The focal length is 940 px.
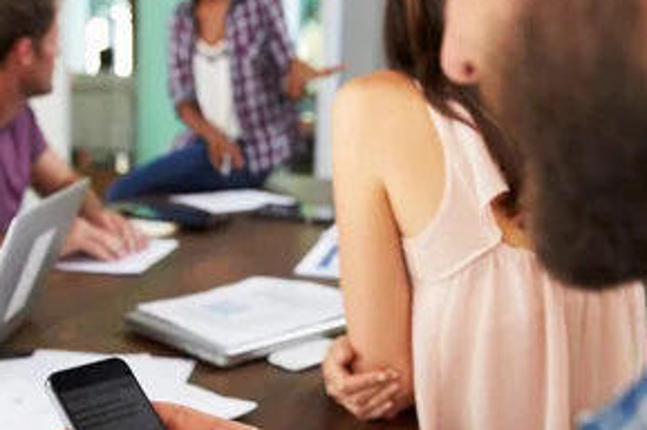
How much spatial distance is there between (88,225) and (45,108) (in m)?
2.26

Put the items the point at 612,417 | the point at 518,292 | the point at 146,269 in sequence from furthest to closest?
the point at 146,269 → the point at 518,292 → the point at 612,417

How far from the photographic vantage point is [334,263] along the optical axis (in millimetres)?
1780

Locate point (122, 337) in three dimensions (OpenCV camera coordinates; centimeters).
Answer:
(-29, 17, 134)

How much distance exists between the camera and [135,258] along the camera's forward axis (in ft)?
5.87

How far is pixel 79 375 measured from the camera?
75 centimetres

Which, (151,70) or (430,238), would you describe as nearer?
(430,238)

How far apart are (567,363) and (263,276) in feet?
2.11

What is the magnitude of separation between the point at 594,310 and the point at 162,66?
14.5 ft

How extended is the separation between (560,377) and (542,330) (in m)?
0.06

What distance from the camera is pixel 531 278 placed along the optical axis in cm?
117

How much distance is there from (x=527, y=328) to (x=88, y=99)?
7.13m

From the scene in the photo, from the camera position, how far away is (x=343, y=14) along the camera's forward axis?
4.67 metres

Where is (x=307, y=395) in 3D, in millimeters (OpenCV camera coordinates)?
(-19, 223, 1154)

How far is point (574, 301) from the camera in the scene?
3.97 feet

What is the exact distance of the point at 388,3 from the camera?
4.08 ft

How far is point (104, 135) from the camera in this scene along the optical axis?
7.92 m

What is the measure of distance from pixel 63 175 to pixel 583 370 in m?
1.59

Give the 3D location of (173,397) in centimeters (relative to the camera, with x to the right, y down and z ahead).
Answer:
(-18, 22, 110)

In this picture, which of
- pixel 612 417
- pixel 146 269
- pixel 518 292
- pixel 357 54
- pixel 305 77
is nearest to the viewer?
pixel 612 417

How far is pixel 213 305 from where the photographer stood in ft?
4.67

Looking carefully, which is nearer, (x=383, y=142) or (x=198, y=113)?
(x=383, y=142)

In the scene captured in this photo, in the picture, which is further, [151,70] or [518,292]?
[151,70]
